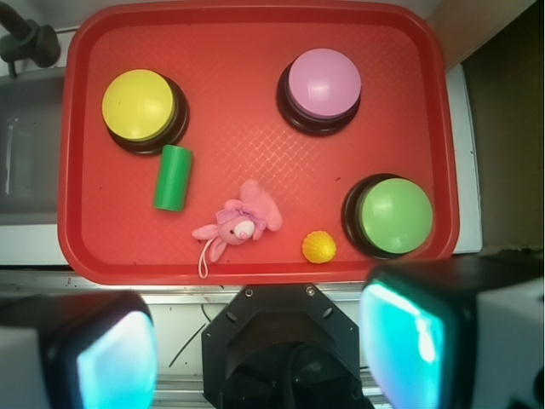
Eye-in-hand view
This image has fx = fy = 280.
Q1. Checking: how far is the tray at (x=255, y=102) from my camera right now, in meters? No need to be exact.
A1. 0.30 m.

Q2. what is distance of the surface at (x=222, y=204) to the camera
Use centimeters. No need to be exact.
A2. 29 cm.

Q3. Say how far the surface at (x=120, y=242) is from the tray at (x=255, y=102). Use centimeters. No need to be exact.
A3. 20 cm.

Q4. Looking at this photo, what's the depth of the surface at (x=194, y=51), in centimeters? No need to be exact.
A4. 30 cm.

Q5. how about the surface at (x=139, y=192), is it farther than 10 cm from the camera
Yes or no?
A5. Yes.

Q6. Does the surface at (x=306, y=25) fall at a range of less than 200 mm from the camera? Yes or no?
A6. No.

